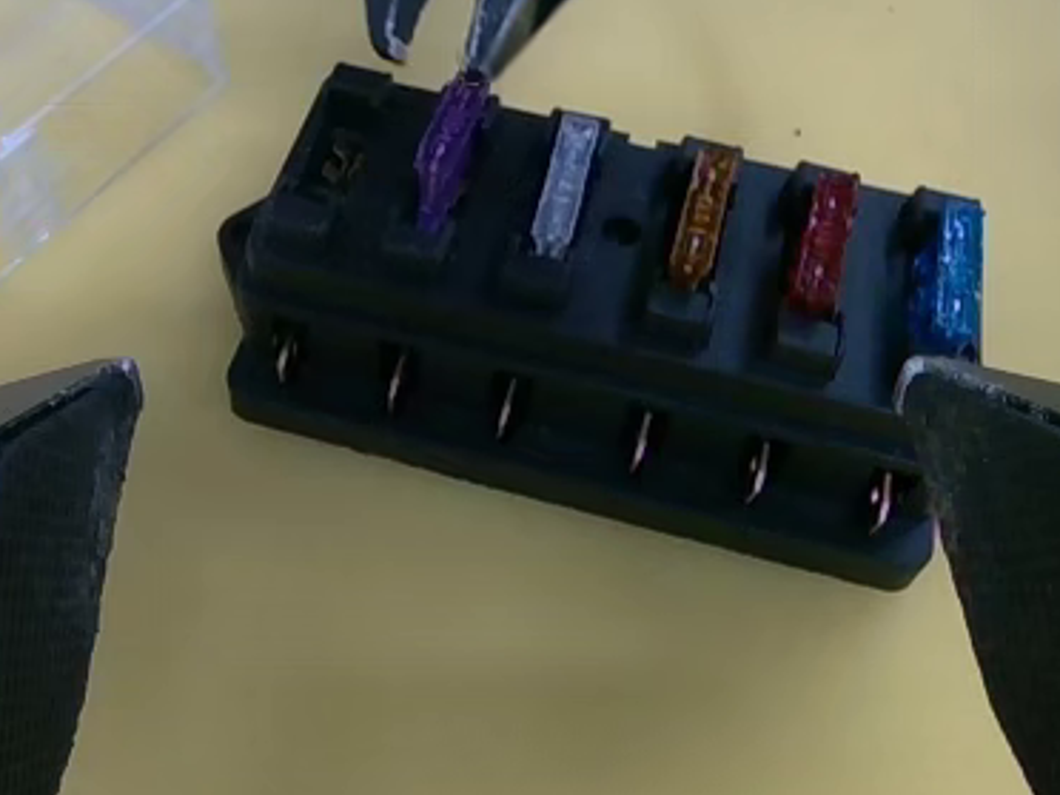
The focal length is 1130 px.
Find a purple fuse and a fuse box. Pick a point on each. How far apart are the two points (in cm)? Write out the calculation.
Purple fuse: at (443, 166), depth ≈ 14.1 cm
Fuse box: at (548, 309), depth ≈ 13.8 cm
Offset across the image ≈ 2.2 cm
Depth offset = 14.1 − 13.8 = 0.3 cm
Straight-line distance = √(offset across the image² + depth offset²) = √(2.2² + 0.3²) = 2.2 cm
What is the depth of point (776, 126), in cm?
18.8
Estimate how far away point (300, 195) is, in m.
0.14
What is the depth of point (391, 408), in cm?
15.0
